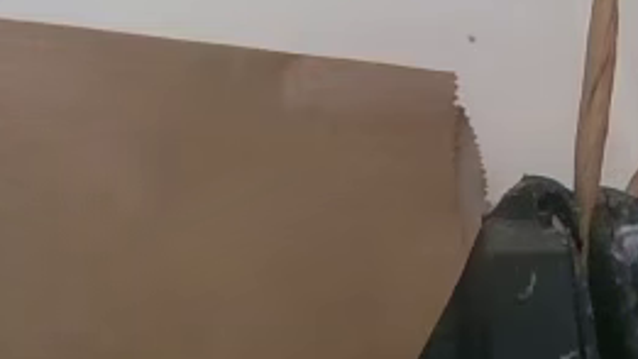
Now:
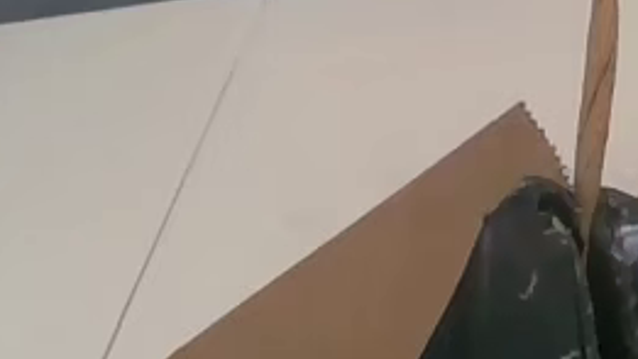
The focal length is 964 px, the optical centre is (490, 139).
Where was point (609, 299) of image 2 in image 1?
on the gripper
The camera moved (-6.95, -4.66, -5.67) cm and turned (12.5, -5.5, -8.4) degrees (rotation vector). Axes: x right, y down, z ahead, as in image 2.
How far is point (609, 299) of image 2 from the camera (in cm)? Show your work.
Match in image 1: it moves with the camera, so can't triangulate
Depth by eye ~ 7.4 cm
